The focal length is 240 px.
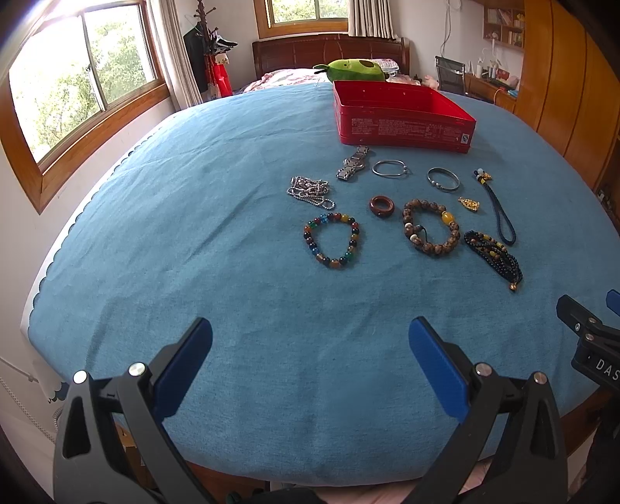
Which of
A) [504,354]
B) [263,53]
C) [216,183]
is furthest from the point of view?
[263,53]

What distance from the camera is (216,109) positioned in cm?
62.4

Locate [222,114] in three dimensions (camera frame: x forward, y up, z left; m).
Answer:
(0.565, 0.406, 0.253)

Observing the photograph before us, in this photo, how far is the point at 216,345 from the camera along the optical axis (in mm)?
181

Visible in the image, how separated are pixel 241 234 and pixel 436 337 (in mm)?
219

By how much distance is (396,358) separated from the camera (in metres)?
0.16

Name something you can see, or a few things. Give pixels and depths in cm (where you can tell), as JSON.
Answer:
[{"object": "multicolour bead bracelet", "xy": [332, 240]}, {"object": "silver chain", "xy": [310, 191]}, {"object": "brown bead bracelet", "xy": [430, 232]}, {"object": "watch", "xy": [353, 168], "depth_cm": 30.7}, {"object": "dark bead necklace", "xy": [494, 256]}, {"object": "green plush", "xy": [355, 70], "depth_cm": 54.7}]

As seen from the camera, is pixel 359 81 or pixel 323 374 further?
pixel 359 81

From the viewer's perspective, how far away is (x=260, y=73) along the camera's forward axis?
7.110 feet

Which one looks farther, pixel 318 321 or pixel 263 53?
pixel 263 53

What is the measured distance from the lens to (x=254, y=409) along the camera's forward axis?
0.485 feet

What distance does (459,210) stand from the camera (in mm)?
253

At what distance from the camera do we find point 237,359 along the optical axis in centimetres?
17.3

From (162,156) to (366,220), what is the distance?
1.569 ft

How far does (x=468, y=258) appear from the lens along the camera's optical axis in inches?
8.30

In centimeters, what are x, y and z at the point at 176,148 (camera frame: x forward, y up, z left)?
(45.0, 24.9, 31.3)

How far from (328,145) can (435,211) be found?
0.681 ft

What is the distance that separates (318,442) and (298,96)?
749 mm
